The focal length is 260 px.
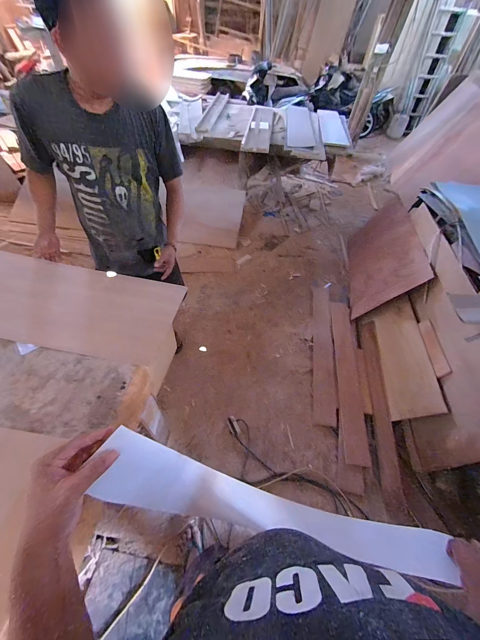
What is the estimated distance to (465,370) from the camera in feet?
4.162

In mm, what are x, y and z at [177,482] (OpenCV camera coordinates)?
(-123, 323, 508)

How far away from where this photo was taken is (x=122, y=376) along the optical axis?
82.6cm

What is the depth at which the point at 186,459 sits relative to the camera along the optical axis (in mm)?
529

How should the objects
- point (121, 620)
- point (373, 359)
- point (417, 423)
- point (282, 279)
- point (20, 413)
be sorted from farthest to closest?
point (282, 279) > point (373, 359) > point (417, 423) > point (121, 620) > point (20, 413)

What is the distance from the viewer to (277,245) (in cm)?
257.5

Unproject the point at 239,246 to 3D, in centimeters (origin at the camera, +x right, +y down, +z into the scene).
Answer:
(-0.2, -71.4, 248.9)

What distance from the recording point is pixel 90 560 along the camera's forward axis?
1.146 m

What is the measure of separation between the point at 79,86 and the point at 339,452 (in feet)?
6.326

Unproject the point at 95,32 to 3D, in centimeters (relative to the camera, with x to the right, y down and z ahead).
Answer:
(-41.7, -83.0, 73.7)

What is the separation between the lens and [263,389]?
174.3cm

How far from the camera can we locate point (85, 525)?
738 mm

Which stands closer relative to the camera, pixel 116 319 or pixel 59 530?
pixel 59 530

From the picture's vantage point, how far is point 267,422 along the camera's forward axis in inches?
62.48

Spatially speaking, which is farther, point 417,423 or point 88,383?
point 417,423

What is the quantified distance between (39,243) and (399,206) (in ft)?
8.689

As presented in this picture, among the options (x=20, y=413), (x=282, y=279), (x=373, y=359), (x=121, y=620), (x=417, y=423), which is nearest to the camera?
(x=20, y=413)

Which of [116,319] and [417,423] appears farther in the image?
[417,423]

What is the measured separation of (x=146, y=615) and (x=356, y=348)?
1793 mm

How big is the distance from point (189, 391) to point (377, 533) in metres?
1.187

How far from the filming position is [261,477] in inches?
55.05

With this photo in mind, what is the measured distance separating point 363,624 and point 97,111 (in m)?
1.253

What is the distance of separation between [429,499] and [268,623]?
5.127 ft
